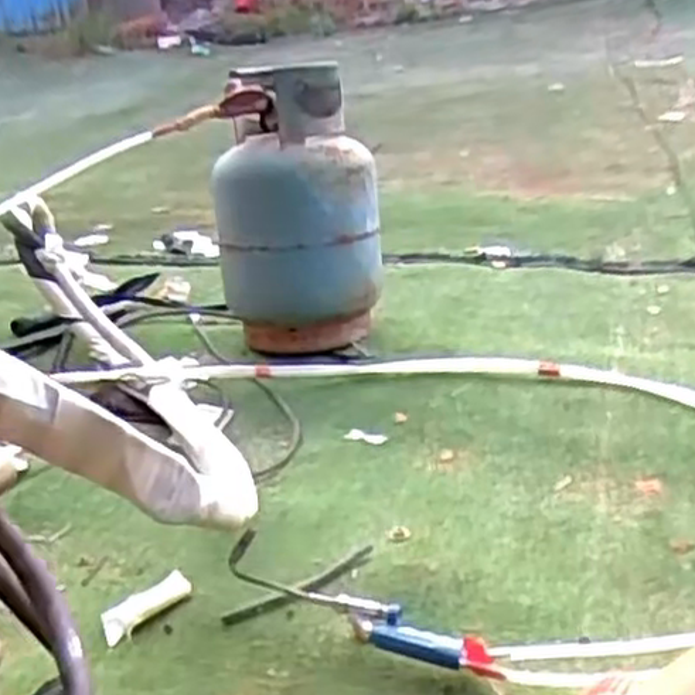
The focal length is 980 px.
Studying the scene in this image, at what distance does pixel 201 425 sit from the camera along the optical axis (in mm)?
1331

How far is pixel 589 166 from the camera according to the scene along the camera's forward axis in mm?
2525

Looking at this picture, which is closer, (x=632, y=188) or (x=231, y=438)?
(x=231, y=438)

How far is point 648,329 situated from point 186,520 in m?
0.97

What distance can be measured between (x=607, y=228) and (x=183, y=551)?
1.33m

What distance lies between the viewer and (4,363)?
689 mm

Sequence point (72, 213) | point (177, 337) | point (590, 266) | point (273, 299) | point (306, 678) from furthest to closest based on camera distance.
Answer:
point (72, 213)
point (590, 266)
point (177, 337)
point (273, 299)
point (306, 678)

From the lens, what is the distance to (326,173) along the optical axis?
1.41 m

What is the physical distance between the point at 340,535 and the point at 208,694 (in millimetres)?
245

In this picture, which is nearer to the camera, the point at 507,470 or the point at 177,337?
the point at 507,470

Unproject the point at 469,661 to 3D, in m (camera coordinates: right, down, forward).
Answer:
(0.103, 0.267, 0.838)

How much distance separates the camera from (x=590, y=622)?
93.8 cm

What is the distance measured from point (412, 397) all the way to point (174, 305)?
0.61 m

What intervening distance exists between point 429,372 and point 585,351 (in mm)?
251

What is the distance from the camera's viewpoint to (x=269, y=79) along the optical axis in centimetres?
145.8

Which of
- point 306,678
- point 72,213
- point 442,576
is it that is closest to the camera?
point 306,678

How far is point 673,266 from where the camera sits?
180.5cm

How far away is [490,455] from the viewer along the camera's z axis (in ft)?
3.98

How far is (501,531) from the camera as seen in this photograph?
1.06 metres

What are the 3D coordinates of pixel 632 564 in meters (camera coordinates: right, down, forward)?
(0.287, 0.218, 0.997)

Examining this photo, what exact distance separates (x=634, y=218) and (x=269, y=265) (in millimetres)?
1005

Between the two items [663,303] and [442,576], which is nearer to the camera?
[442,576]

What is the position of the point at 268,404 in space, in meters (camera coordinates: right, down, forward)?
(-0.111, 0.079, 1.367)
